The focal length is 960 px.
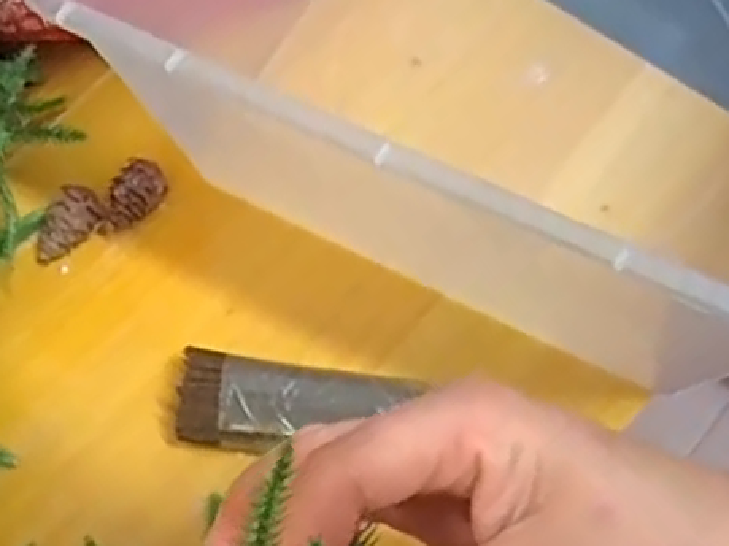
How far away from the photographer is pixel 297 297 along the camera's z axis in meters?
0.421

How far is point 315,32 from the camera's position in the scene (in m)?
0.475

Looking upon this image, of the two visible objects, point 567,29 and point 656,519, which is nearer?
point 656,519

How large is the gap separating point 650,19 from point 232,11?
21.7 cm

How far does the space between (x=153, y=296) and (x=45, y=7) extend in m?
0.145

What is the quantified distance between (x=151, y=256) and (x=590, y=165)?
0.206 m

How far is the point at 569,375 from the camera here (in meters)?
0.404

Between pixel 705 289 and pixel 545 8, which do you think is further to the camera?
pixel 545 8

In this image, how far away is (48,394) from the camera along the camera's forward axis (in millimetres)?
411

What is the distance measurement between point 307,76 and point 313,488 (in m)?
0.311

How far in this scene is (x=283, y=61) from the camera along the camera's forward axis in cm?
47.5

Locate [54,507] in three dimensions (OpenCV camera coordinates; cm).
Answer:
(-12.8, 9.7, 39.2)

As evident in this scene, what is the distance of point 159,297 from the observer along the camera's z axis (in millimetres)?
424

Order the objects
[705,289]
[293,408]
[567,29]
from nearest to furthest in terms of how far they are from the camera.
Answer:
[705,289] → [293,408] → [567,29]

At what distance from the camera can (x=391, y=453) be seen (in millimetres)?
204

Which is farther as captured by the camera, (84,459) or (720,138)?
(720,138)

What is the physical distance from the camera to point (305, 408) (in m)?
0.373

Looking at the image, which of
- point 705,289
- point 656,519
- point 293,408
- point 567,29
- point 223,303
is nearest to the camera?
point 656,519

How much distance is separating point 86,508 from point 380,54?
0.251 m

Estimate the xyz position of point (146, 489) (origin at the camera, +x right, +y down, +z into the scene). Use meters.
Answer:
(-0.090, 0.090, 0.392)

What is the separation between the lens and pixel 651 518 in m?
0.200

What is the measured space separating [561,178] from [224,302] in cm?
16.6

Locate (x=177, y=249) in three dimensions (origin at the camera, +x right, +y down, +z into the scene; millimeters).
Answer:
(-85, -10, 434)
